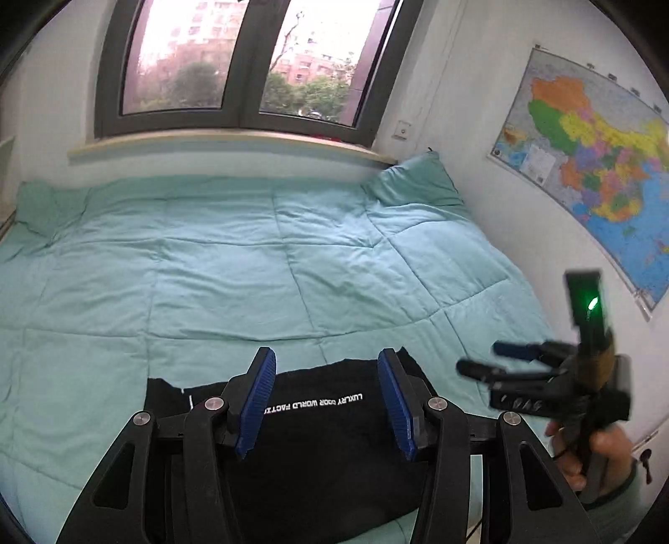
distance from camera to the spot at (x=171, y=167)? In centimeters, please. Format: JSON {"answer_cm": 73.6}
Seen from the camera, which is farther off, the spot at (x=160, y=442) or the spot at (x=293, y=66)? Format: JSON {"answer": "spot at (x=293, y=66)"}
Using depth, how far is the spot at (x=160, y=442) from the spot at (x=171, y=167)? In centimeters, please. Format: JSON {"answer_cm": 97.4}
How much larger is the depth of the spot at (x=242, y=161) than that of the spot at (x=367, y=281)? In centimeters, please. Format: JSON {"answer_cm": 11.4}
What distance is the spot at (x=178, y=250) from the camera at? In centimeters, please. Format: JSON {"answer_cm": 61.0}
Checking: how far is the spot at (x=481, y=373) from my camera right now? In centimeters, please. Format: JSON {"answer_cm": 18.7}
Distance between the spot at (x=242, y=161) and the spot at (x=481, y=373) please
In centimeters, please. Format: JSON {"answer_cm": 96.2}
